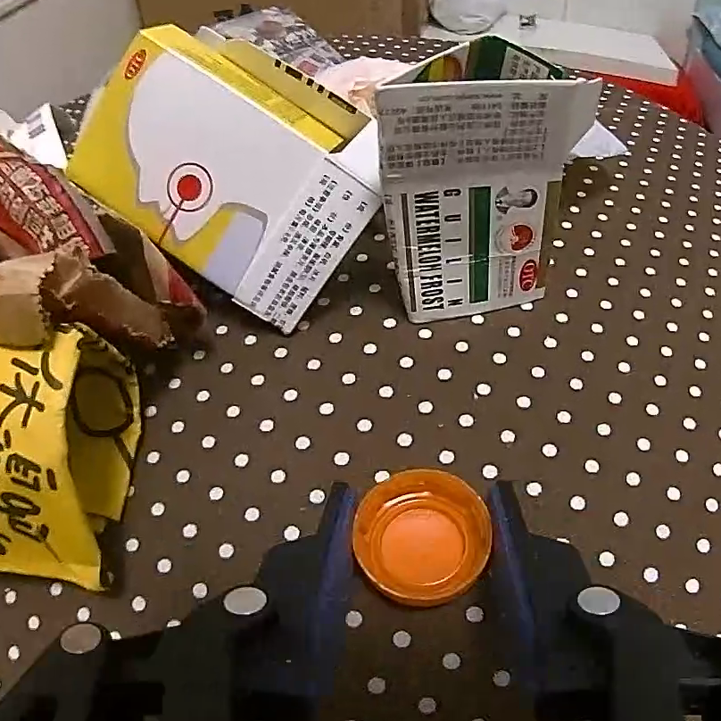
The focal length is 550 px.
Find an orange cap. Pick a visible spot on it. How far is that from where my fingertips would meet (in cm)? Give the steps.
Where the fingertips would meet: pixel (424, 517), depth ≈ 12.9 cm
Orange cap: pixel (422, 547), depth ≈ 11.9 cm
Ahead = object depth - fingertip depth = 11.9 - 12.9 = -1.0 cm
Right of the fingertips ≈ -0.1 cm
Down from the fingertips ≈ 0.4 cm
Distance = √(ahead² + right² + down²) = √((-1.0)² + (-0.1)² + 0.4²) = 1.1 cm
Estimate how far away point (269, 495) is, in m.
0.133
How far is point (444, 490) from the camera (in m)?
0.122
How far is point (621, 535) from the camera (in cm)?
12.5
